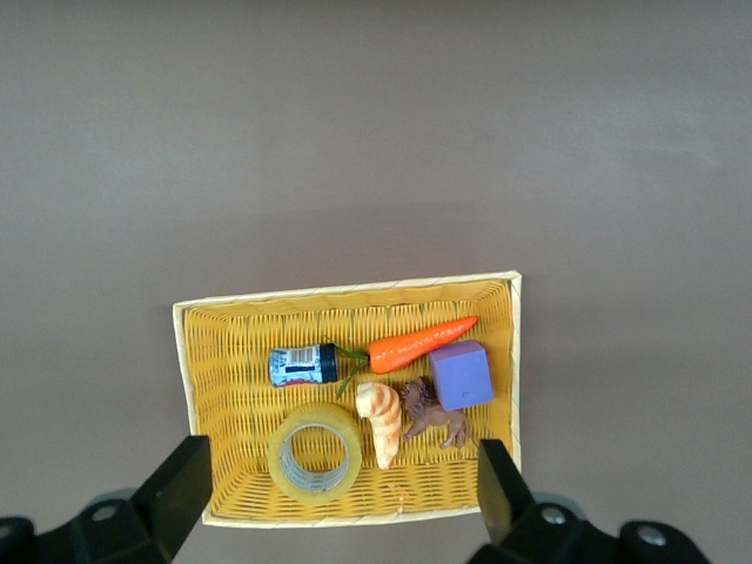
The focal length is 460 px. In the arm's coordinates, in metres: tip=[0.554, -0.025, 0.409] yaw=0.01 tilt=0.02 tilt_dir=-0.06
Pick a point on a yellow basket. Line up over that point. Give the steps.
Yellow basket: at (226, 335)
Where the gripper would land: (359, 298)
Offset right in the picture ≈ -0.167 m
Offset up in the picture ≈ -0.048 m
Picture right, in the arm's axes = (cos(yaw), sin(yaw)) = (cos(0.01), sin(0.01)) = (1.000, 0.010)
Picture up, in the arm's axes = (-sin(yaw), cos(yaw)) = (-0.010, 1.000)
Move = offset right · picture right + offset up · picture up = -0.167 · (1.000, 0.010) + (-0.048) · (-0.010, 1.000) = (-0.167, -0.050) m
Target = tip + move = (0.554, -0.025) + (-0.167, -0.050) = (0.387, -0.075) m
Length of the move = √((-0.167)² + (-0.050)²) = 0.174 m
Lined up already (within 0.02 m)? 0.174 ≥ 0.02, so no
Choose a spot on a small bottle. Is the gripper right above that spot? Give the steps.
Small bottle: at (309, 364)
Where the gripper would land: (359, 298)
Offset right in the picture ≈ -0.060 m
Offset up in the picture ≈ -0.075 m
Picture right, in the arm's axes = (cos(yaw), sin(yaw)) = (cos(0.01), sin(0.01)) = (1.000, 0.010)
Picture up, in the arm's axes = (-sin(yaw), cos(yaw)) = (-0.010, 1.000)
Move = offset right · picture right + offset up · picture up = -0.060 · (1.000, 0.010) + (-0.075) · (-0.010, 1.000) = (-0.059, -0.076) m
Target = tip + move = (0.554, -0.025) + (-0.059, -0.076) = (0.495, -0.101) m
Length of the move = √((-0.059)² + (-0.076)²) = 0.096 m
Lined up (within 0.02 m)? 0.096 ≥ 0.02, so no
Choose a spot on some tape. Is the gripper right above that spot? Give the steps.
Tape: at (314, 488)
Where the gripper would land: (359, 298)
Offset right in the picture ≈ -0.059 m
Offset up in the picture ≈ -0.229 m
Picture right, in the arm's axes = (cos(yaw), sin(yaw)) = (cos(0.01), sin(0.01)) = (1.000, 0.010)
Picture up, in the arm's axes = (-sin(yaw), cos(yaw)) = (-0.010, 1.000)
Move = offset right · picture right + offset up · picture up = -0.059 · (1.000, 0.010) + (-0.229) · (-0.010, 1.000) = (-0.057, -0.230) m
Target = tip + move = (0.554, -0.025) + (-0.057, -0.230) = (0.497, -0.255) m
Length of the move = √((-0.057)² + (-0.230)²) = 0.237 m
Lined up (within 0.02 m)? 0.237 ≥ 0.02, so no
